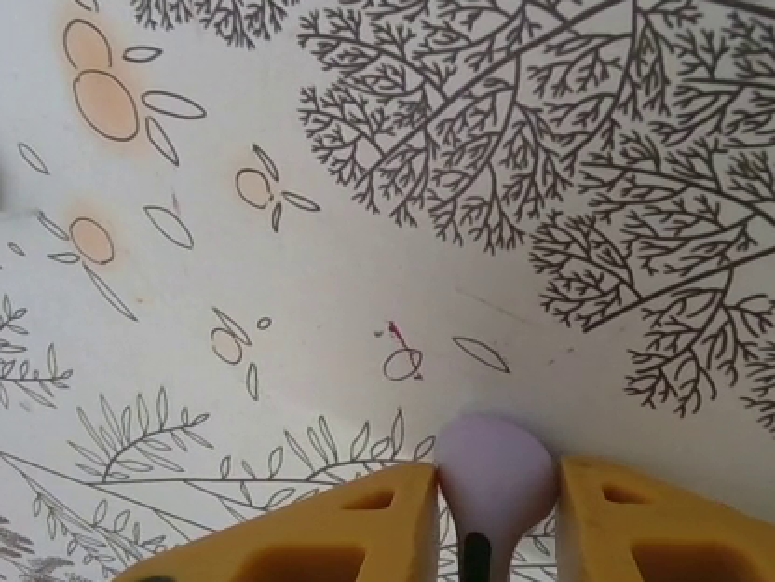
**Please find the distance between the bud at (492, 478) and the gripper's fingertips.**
0.5cm.

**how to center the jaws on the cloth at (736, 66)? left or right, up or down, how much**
2.1cm to the right, then 5.6cm up.

